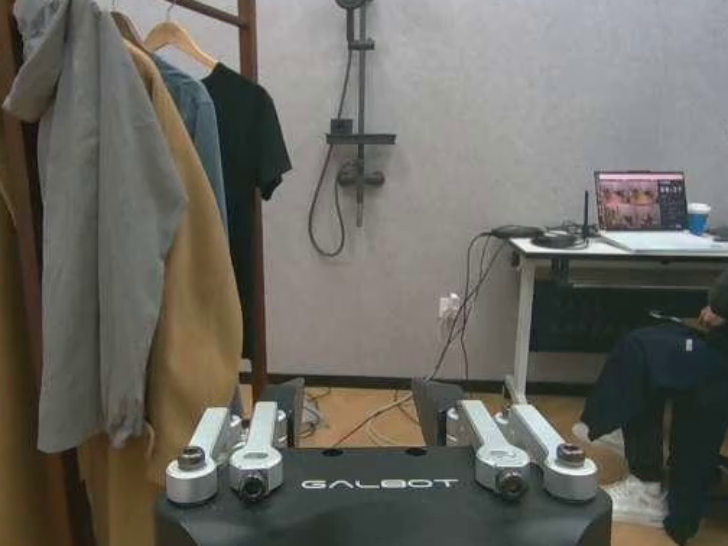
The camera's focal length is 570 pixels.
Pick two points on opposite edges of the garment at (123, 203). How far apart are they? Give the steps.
Physical size ~ 20.5 cm
Edges: (43, 212), (185, 197)
Size in pixels = sqrt((185 - 43)**2 + (212 - 197)**2) = 143 px
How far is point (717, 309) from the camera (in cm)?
137.4
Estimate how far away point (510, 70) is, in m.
2.243
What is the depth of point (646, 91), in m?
2.218
